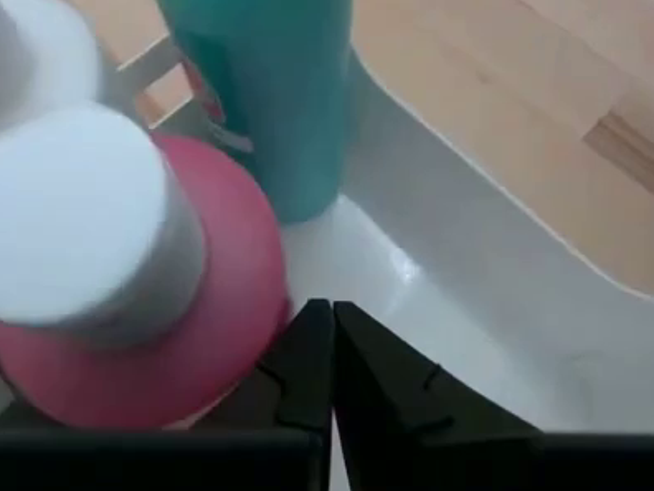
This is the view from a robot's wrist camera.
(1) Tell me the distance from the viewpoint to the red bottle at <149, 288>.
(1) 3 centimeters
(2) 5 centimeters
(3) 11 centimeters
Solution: (2)
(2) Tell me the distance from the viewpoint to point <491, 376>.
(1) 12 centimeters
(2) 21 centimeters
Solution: (2)
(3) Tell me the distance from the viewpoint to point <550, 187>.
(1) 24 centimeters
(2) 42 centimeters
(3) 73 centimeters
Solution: (1)
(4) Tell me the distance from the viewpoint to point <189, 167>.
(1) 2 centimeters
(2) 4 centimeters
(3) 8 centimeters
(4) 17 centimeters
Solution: (3)
